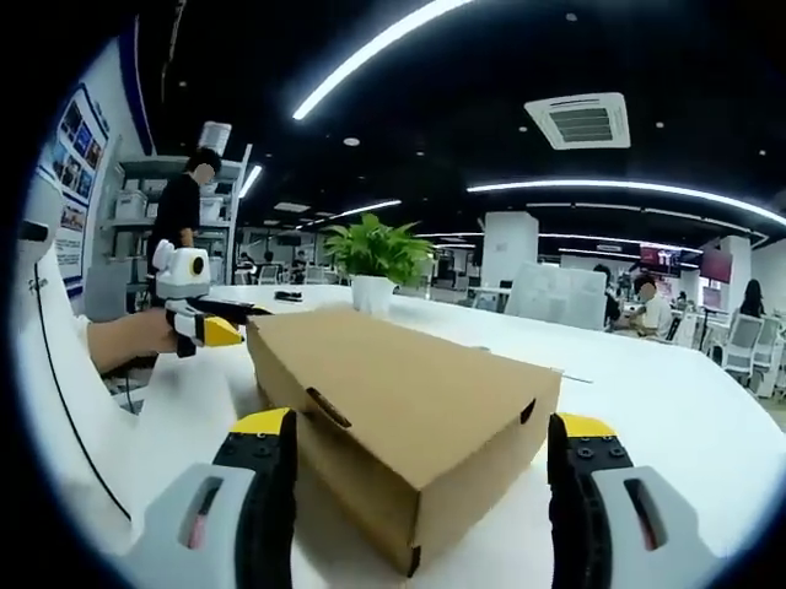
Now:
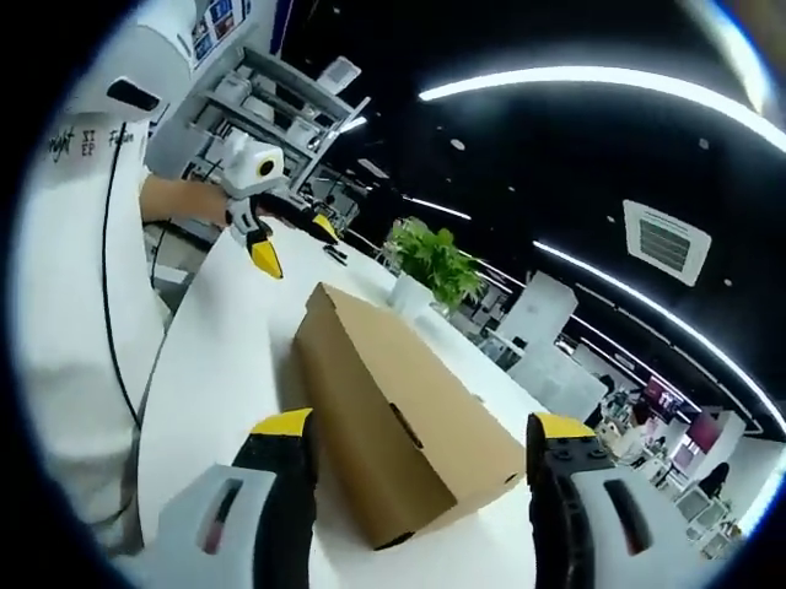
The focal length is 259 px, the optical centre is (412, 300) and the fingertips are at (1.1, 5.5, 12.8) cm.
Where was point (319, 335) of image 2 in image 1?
[270, 376]
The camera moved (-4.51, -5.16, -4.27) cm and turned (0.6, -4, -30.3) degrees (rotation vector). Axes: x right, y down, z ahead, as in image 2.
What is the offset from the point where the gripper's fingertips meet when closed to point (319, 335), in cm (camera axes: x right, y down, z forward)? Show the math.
Same point in image 1: (270, 376)
Lens distortion: too large to triangulate
Estimated depth ≈ 27.5 cm
Right of the camera ≈ -10.4 cm
Down from the camera ≈ 4.0 cm
Offset = (right, down, depth) - fingertips = (-10.4, 4.0, 27.5) - (1.1, 5.5, 12.8) = (-11.5, -1.5, 14.7) cm
Is that point where the fingertips would close? no
